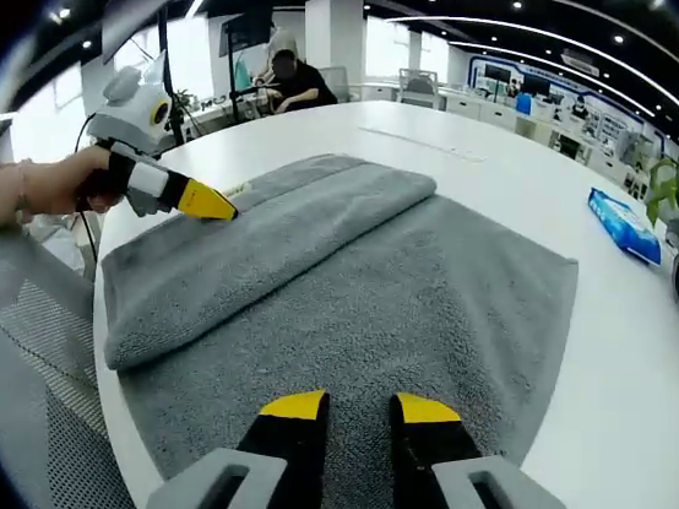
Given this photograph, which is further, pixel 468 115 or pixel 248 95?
pixel 468 115

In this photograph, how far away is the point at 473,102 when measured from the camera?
1.98 metres

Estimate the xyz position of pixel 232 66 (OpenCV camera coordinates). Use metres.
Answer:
(-0.780, -1.344, 1.371)

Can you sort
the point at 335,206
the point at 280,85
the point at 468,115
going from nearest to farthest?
1. the point at 335,206
2. the point at 280,85
3. the point at 468,115

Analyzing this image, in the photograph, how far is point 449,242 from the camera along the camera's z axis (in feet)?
0.69

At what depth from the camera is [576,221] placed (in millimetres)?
255

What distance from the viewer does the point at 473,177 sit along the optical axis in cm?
34.0

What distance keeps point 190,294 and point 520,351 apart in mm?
223

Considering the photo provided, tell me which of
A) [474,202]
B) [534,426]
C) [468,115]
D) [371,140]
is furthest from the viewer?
[468,115]

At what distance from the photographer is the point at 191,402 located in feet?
0.36

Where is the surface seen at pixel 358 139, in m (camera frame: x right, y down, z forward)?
(0.036, -0.235, 0.489)

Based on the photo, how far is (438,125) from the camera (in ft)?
2.11

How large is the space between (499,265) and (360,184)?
0.17m

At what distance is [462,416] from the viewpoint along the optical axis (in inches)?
3.91

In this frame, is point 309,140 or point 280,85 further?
point 280,85

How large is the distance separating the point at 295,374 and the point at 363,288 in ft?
0.24

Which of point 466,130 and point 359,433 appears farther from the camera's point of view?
point 466,130

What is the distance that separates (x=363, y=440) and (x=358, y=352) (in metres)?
0.05

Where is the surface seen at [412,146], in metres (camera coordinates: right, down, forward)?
(0.135, -0.208, 0.450)

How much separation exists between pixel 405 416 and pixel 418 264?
0.414 ft

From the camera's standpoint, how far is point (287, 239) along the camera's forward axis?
0.20 m

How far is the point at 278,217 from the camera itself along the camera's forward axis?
0.23 m

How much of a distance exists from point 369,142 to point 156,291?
0.43 m
